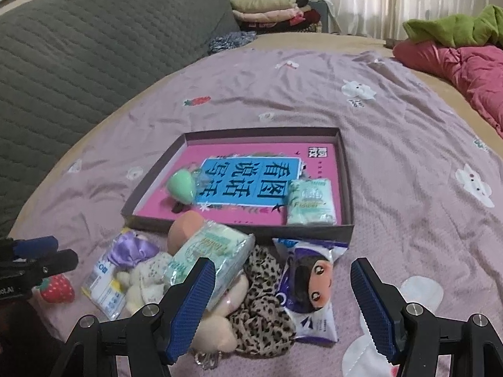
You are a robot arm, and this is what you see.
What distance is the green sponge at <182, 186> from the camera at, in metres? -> 0.301 m.
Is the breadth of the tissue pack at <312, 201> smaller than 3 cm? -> No.
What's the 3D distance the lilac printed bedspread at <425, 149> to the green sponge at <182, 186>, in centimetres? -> 40.6 cm.
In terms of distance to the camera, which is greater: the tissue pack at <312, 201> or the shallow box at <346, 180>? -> The shallow box.
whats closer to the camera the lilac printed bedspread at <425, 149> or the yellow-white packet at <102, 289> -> The yellow-white packet.
